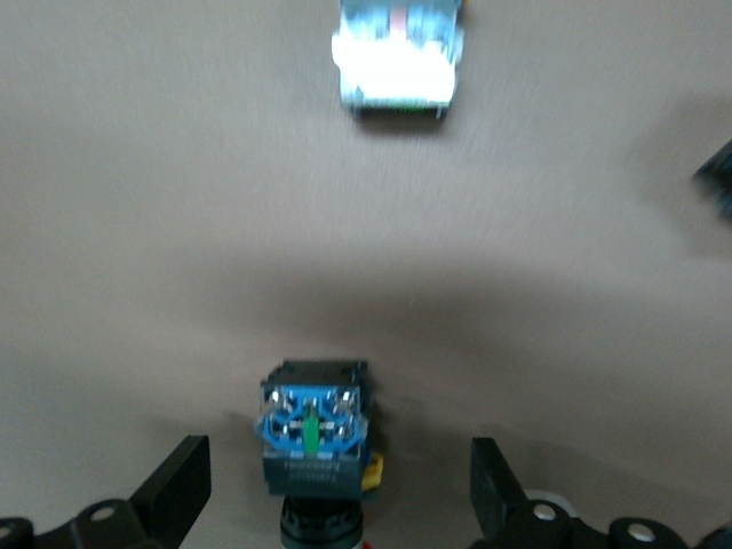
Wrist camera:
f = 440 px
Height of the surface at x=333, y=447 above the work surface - 3 centimetres
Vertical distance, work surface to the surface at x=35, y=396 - 0 centimetres
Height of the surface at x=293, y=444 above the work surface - 3 centimetres
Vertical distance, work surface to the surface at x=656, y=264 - 0 centimetres
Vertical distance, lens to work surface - 16 centimetres
